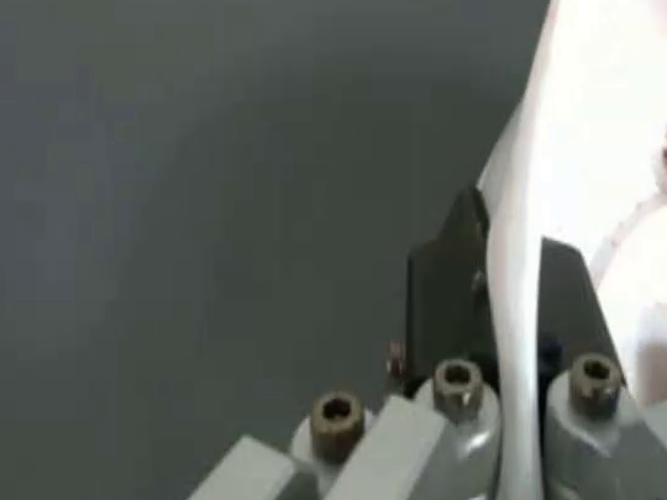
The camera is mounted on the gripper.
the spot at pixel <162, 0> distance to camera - 0.293m
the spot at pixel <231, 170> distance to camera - 0.269m
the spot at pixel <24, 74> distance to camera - 0.276m
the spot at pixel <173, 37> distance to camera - 0.287m
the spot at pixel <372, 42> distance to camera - 0.295m
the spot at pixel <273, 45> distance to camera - 0.290m
